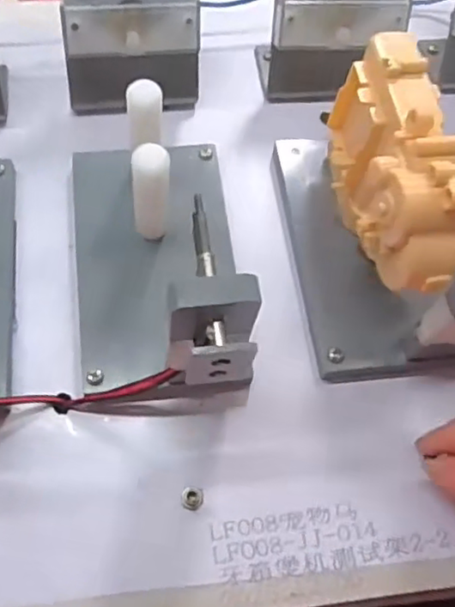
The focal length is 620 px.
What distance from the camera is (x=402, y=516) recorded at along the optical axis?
24.8 cm

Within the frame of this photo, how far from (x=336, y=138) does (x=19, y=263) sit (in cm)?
15.6

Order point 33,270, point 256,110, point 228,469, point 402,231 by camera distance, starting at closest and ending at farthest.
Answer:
point 402,231 < point 228,469 < point 33,270 < point 256,110

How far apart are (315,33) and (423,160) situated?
118 mm

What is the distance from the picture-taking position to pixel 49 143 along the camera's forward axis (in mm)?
303

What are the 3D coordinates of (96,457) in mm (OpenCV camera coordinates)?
(-52, 61, 244)

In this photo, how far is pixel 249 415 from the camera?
0.840 feet

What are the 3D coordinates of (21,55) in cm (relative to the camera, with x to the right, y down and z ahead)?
(-11.1, -13.3, 32.4)

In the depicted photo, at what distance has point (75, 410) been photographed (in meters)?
0.25

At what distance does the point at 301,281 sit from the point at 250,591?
5.08 inches

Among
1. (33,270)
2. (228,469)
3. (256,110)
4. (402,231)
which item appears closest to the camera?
(402,231)

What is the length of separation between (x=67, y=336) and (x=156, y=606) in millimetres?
112

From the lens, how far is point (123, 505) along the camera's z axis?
23.8 cm

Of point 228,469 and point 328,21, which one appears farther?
point 328,21

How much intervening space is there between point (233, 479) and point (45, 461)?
0.07 meters

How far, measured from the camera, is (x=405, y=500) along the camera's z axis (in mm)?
251

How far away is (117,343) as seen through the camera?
0.832ft

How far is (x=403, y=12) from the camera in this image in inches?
11.86

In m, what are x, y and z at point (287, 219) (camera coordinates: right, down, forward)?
(0.028, -0.040, 0.295)

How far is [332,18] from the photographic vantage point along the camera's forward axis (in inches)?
11.82

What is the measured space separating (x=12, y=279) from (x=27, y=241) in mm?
20

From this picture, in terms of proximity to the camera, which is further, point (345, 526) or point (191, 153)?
point (191, 153)

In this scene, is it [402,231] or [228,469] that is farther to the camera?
[228,469]
